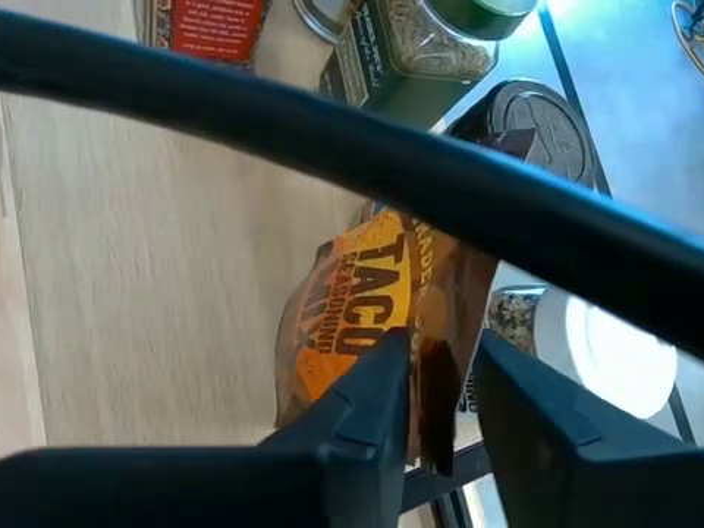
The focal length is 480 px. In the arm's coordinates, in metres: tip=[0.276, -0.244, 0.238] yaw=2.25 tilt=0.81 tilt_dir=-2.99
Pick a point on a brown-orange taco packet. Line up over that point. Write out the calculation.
Brown-orange taco packet: pixel (354, 299)
Going straight down, the gripper lands at: (305, 378)
Gap right in the picture ≈ -0.013 m (measured in the arm's xy plane; from this camera angle, the point appears right of the landing spot)
Gap up in the picture ≈ 0.014 m
Picture right, in the arm's axes = (cos(yaw), sin(yaw)) = (cos(2.25), sin(2.25)) = (-0.628, 0.778)
Picture up, in the arm's axes = (-sin(yaw), cos(yaw)) = (-0.778, -0.628)
Move = gap right × picture right + gap up × picture up = -0.013 × (-0.628, 0.778) + 0.014 × (-0.778, -0.628) = (-0.003, -0.019) m
Target = tip + move = (0.276, -0.244) + (-0.003, -0.019) = (0.273, -0.263) m
Length of the move = √((-0.003)² + (-0.019)²) = 0.019 m
Lined up before the move (within 0.02 m)? 0.019 < 0.02, so yes
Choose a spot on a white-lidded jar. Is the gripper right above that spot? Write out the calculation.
White-lidded jar: pixel (610, 352)
Going straight down, the gripper lands at: (305, 378)
Gap right in the picture ≈ 0.052 m
Gap up in the picture ≈ 0.002 m
Picture right, in the arm's axes = (cos(yaw), sin(yaw)) = (cos(2.25), sin(2.25)) = (-0.628, 0.778)
Picture up, in the arm's axes = (-sin(yaw), cos(yaw)) = (-0.778, -0.628)
Move = gap right × picture right + gap up × picture up = 0.052 × (-0.628, 0.778) + 0.002 × (-0.778, -0.628) = (-0.034, 0.039) m
Target = tip + move = (0.276, -0.244) + (-0.034, 0.039) = (0.242, -0.205) m
Length of the move = √((-0.034)² + 0.039²) = 0.052 m
Lined up (within 0.02 m)? 0.052 ≥ 0.02, so no
